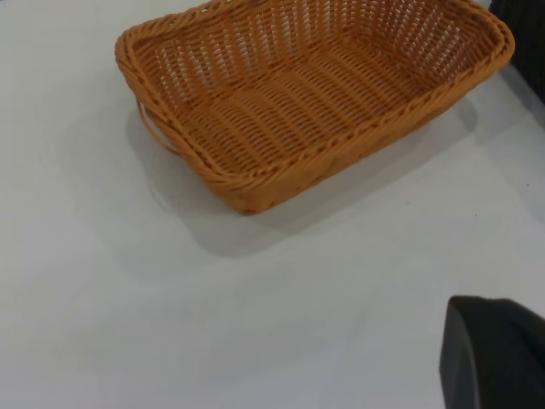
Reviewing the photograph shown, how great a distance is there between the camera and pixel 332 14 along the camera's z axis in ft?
1.768

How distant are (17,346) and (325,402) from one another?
214 millimetres

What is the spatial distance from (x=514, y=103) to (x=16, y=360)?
471 millimetres

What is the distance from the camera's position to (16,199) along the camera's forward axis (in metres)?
0.457

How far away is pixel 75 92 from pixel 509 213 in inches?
15.69

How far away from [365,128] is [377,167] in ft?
0.278

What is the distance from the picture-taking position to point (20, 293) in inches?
16.19

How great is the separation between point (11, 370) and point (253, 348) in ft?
0.533

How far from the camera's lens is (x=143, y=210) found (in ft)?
1.496

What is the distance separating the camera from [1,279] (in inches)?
16.41

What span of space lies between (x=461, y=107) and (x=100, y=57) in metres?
0.349

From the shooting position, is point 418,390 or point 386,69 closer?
point 418,390

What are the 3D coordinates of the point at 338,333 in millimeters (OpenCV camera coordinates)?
(47, 93, 402)

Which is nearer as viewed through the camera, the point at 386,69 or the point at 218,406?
the point at 218,406

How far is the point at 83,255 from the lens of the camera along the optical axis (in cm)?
43.0

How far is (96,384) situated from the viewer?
37.5 centimetres

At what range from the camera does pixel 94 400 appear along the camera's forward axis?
0.370m

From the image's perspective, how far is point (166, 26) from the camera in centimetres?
46.0

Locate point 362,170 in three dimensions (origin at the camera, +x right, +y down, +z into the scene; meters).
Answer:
(0.078, -0.029, 0.485)

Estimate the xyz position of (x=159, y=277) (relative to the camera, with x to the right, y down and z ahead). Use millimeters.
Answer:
(-85, 55, 422)
